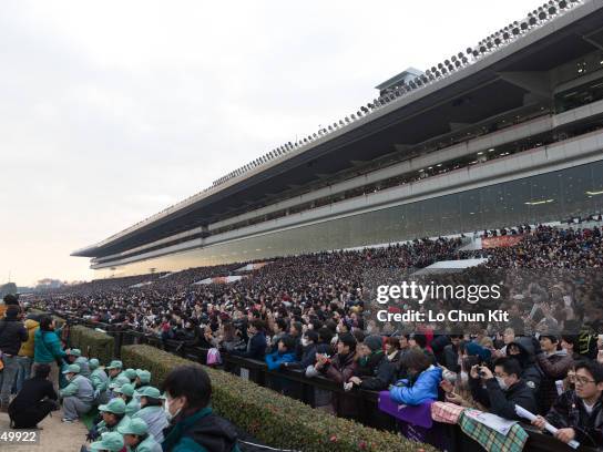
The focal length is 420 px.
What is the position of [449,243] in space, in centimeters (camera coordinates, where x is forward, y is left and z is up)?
(2657, -944, -109)

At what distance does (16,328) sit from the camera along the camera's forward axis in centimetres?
735

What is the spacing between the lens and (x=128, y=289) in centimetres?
5669

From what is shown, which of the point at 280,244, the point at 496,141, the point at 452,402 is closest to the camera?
the point at 452,402

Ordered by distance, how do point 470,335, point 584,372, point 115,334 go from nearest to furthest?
point 584,372 < point 470,335 < point 115,334

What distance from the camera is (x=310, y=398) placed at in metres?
5.35

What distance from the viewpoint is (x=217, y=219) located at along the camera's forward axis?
220 ft

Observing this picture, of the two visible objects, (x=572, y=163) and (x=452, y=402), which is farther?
(x=572, y=163)

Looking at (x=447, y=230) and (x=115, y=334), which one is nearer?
(x=115, y=334)

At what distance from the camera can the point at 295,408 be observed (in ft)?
14.7

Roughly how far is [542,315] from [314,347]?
12.6 ft

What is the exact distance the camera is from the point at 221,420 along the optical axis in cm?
236

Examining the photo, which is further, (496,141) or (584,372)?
(496,141)

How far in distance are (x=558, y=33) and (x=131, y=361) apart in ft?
78.3

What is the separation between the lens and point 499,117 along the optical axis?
2895 centimetres

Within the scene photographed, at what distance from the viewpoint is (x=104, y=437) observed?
336cm

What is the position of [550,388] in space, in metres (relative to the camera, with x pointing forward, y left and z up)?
(4.11, -2.45, -1.60)

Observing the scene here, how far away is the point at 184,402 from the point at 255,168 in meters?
42.3

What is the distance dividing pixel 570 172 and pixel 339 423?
25.0 m

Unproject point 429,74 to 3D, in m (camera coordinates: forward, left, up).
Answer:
(26.90, -8.26, 9.77)

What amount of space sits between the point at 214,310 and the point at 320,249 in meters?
29.8

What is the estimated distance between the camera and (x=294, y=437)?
405 cm

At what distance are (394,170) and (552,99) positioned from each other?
1293 centimetres
